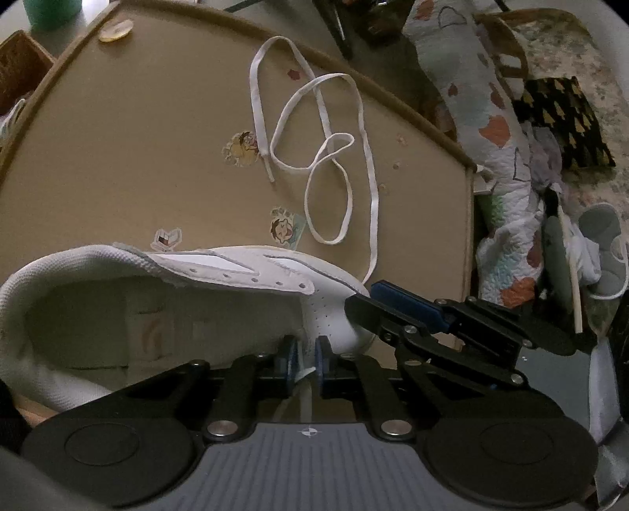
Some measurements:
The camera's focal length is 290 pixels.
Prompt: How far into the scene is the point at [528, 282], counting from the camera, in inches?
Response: 23.4 in.

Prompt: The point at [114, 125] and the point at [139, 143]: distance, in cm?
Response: 2.8 cm.

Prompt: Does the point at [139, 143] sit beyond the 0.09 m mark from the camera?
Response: Yes.

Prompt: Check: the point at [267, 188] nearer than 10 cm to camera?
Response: No.

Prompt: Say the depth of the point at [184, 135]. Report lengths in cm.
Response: 18.8 cm.

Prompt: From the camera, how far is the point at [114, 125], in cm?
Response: 16.2 cm.

